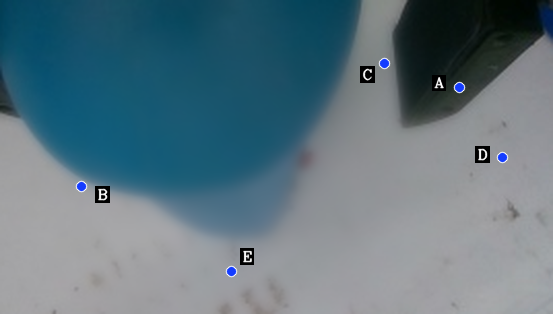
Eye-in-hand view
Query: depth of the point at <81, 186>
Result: Close to 21.6 cm.
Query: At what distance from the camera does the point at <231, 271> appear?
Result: Roughly 20.7 cm.
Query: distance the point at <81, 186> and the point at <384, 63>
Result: I'd say 16.2 cm.
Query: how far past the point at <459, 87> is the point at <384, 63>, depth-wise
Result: The gap is 14.3 cm.
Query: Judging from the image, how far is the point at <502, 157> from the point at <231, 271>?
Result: Just about 13.9 cm.
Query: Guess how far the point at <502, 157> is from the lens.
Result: 21.6 cm from the camera.
